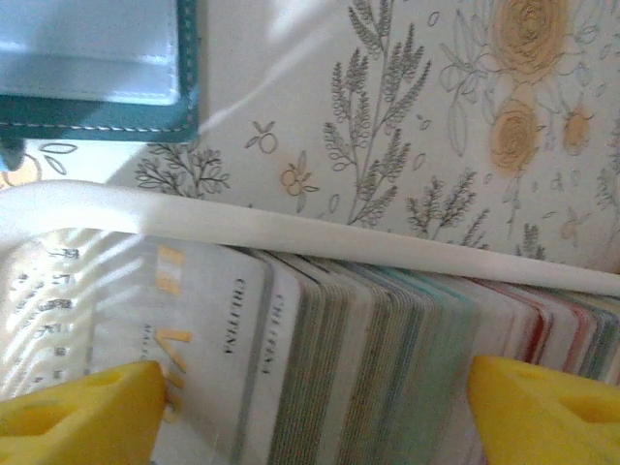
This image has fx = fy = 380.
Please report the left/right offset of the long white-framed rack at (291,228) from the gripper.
0.6 cm to the left
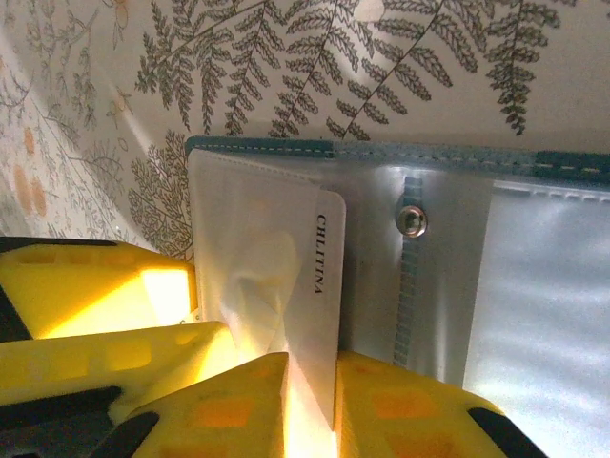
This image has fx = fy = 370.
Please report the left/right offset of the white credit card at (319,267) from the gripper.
0.2 cm to the right
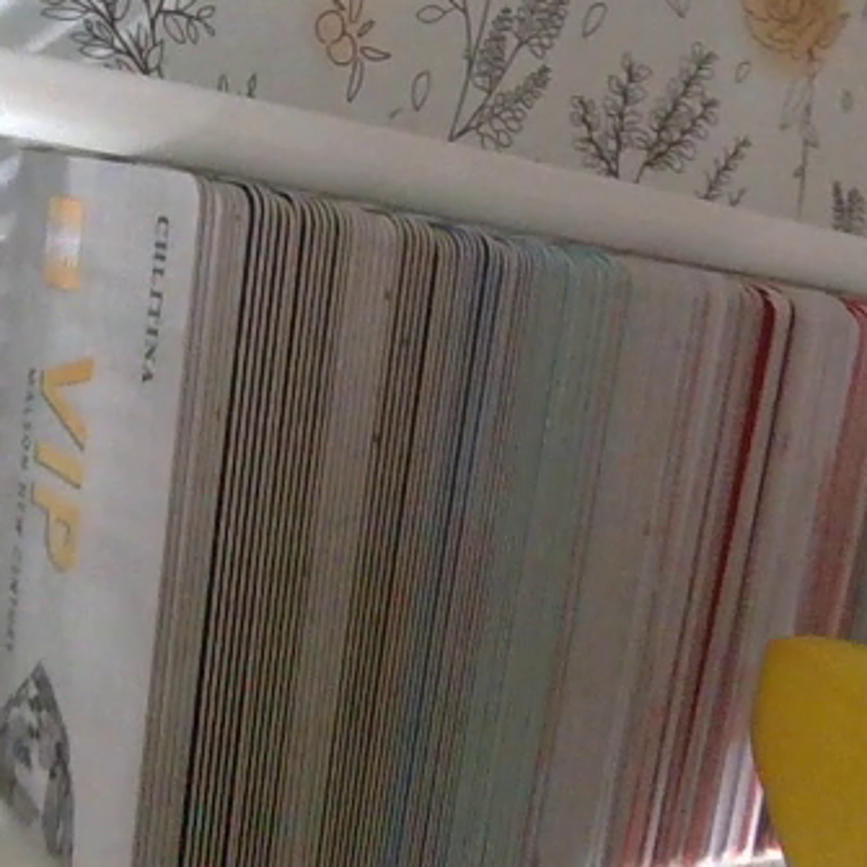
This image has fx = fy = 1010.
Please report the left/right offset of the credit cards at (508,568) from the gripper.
1.7 cm to the right
